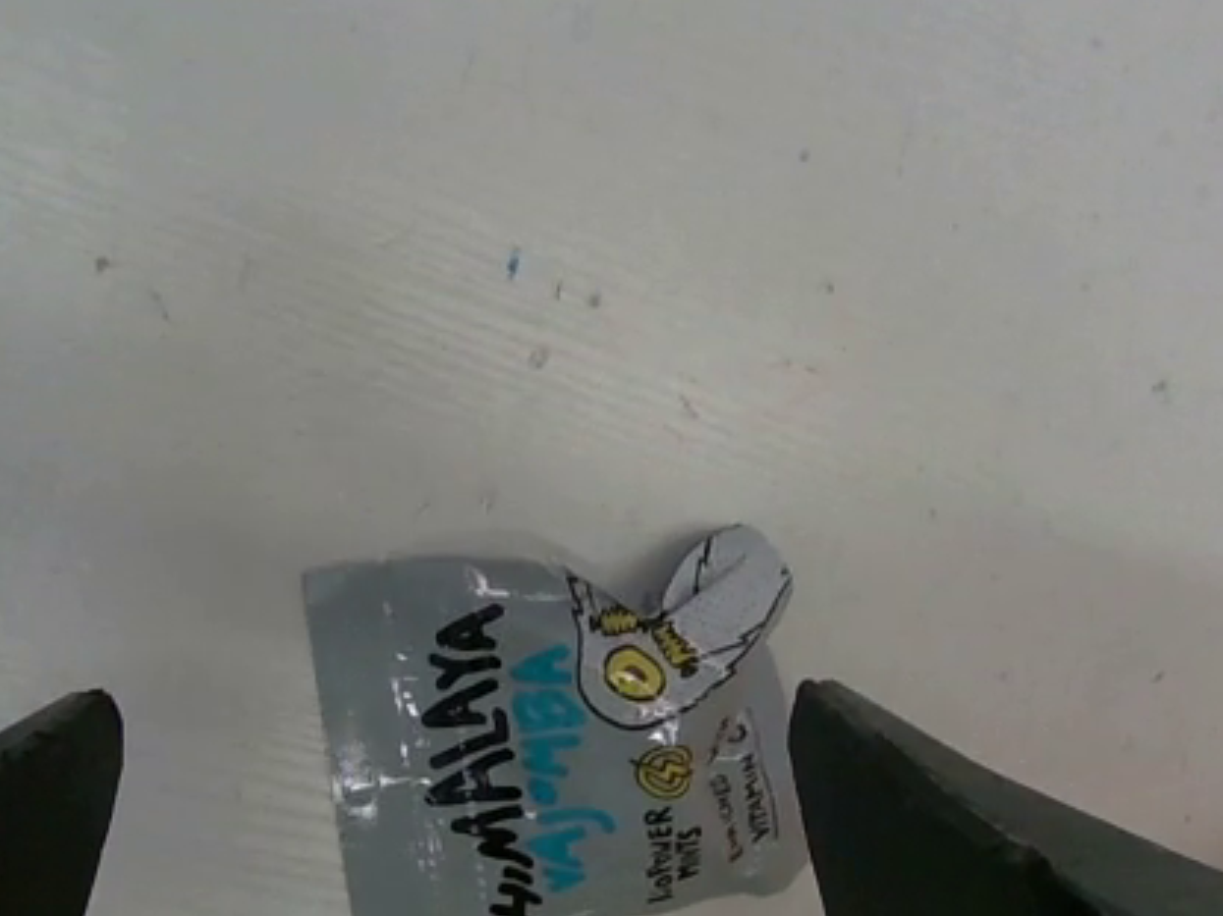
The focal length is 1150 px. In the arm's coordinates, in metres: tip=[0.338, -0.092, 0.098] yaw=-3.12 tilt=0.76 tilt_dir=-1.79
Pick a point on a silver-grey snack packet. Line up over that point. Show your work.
Silver-grey snack packet: pixel (555, 755)
Spot straight below the gripper: (381, 592)
Offset right in the picture: about 0.033 m
Offset up in the picture: about -0.033 m
Picture right, in the arm's axes = (cos(yaw), sin(yaw)) = (cos(-3.12), sin(-3.12)) = (-1.000, -0.022)
Picture up, in the arm's axes = (-sin(yaw), cos(yaw)) = (0.022, -1.000)
Move = offset right * picture right + offset up * picture up = 0.033 * (-1.000, -0.022) + (-0.033) * (0.022, -1.000) = (-0.034, 0.032) m
New position = tip + move = (0.338, -0.092) + (-0.034, 0.032) = (0.304, -0.060) m
Length of the move = sqrt((-0.034)^2 + 0.032^2) = 0.047 m
Already lined up (within 0.02 m)? 0.047 >= 0.02, so no
